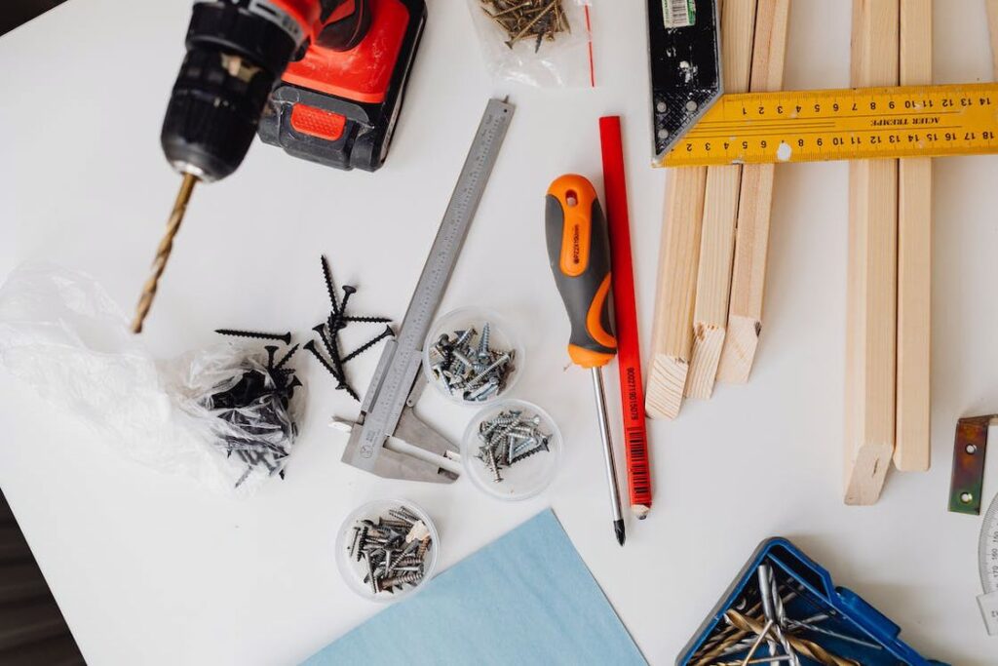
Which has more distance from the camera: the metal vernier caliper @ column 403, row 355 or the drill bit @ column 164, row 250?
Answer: The metal vernier caliper is further.
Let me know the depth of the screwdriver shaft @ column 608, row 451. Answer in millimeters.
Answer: It's roughly 611 mm from the lens.
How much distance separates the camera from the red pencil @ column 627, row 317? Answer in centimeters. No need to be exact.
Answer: Estimated at 62 cm.
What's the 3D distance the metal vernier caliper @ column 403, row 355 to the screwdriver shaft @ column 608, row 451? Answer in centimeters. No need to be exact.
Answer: I'd say 14 cm.
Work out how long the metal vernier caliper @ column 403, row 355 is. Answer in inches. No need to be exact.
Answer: Roughly 9 in.
